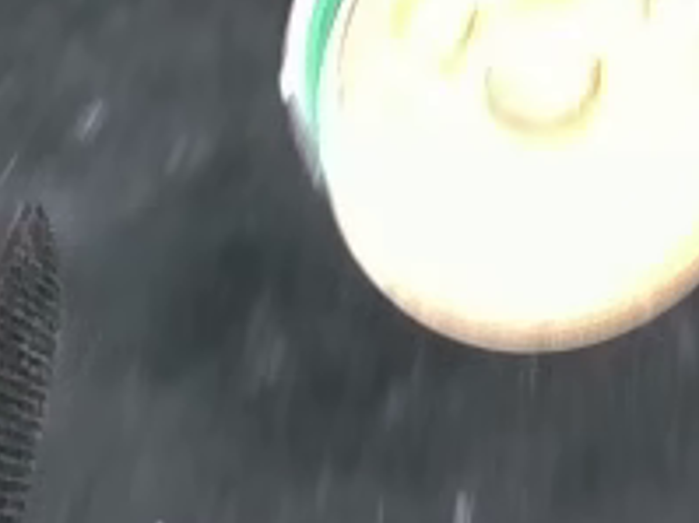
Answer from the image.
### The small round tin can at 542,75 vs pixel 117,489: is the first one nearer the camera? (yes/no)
Yes

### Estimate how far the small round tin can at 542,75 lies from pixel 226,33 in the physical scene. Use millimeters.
About 50 mm, straight-line.

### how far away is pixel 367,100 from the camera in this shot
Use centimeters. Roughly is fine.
Approximately 14 cm.

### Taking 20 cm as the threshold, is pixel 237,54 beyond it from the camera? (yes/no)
No

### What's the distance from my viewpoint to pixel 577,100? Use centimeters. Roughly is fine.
I'd say 15 cm.

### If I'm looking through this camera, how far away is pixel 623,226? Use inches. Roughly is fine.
Somewhere near 6 in.

